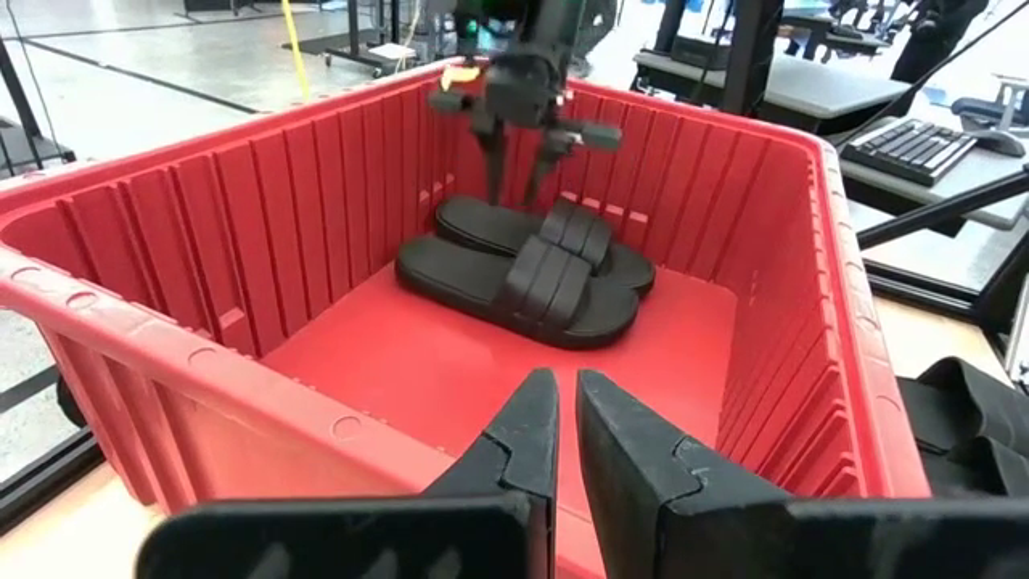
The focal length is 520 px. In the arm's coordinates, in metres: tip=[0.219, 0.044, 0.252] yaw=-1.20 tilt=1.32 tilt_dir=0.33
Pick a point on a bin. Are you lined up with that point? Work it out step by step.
Bin: pixel (277, 378)
Spot straight below the gripper: below the picture
Offset right in the picture ≈ -0.092 m
Offset up in the picture ≈ 0.062 m
Picture right, in the arm's axes = (cos(yaw), sin(yaw)) = (cos(-1.20), sin(-1.20)) = (0.362, -0.932)
Picture up, in the arm's axes = (-sin(yaw), cos(yaw)) = (0.932, 0.362)
Move = offset right · picture right + offset up · picture up = -0.092 · (0.362, -0.932) + 0.062 · (0.932, 0.362) = (0.024, 0.108) m
Target = tip + move = (0.219, 0.044) + (0.024, 0.108) = (0.243, 0.152) m
Distance to move = √(0.024² + 0.108²) = 0.111 m
Lined up (within 0.02 m)? 0.111 ≥ 0.02, so no
